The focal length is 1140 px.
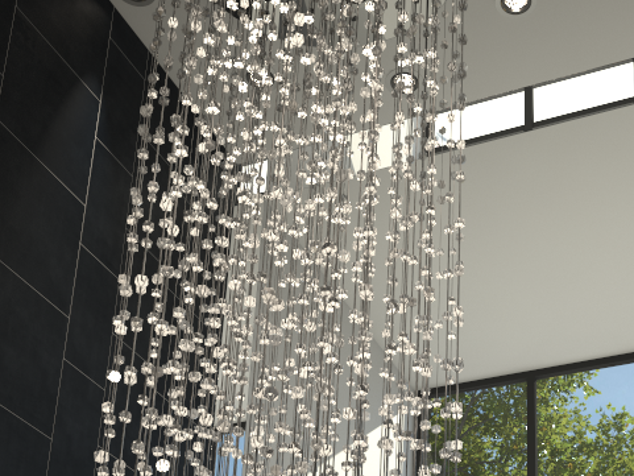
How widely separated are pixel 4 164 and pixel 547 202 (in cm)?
316

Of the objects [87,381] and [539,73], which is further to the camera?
[539,73]

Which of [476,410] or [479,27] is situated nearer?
[479,27]

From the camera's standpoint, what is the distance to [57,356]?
480 centimetres

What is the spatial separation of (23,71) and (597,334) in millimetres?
4220

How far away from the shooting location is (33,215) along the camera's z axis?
4.93m

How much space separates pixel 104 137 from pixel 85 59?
32cm

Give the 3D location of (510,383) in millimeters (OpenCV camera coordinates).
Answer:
(1389, 992, 8255)

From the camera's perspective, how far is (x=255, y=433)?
435cm

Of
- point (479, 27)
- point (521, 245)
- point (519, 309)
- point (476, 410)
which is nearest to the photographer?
point (479, 27)

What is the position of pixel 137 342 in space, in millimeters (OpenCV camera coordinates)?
(-812, 467, 5360)

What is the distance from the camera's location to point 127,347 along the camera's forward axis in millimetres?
5274

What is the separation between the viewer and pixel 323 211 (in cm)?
462

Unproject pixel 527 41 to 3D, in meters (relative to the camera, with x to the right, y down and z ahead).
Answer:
(1.01, -0.89, 5.87)

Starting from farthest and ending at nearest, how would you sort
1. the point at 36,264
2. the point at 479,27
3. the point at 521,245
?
the point at 521,245 → the point at 479,27 → the point at 36,264

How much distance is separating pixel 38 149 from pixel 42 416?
1.12 metres

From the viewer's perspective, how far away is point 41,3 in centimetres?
540

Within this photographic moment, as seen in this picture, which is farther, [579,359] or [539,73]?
[579,359]

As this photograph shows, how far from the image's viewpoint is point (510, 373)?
8.27 meters

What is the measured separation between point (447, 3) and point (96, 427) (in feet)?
8.27

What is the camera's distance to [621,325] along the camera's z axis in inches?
302

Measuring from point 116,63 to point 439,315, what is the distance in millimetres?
2847

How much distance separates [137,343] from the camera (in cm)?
536
